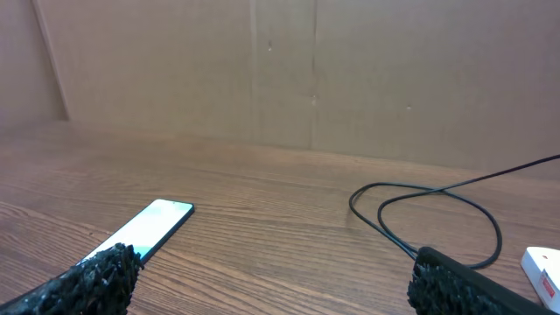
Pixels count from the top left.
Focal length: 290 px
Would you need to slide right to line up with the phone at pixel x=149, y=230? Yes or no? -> no
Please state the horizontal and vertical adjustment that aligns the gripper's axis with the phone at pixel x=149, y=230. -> 182 millimeters to the left, 189 millimeters down
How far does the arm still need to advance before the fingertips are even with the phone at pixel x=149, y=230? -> 245 millimeters
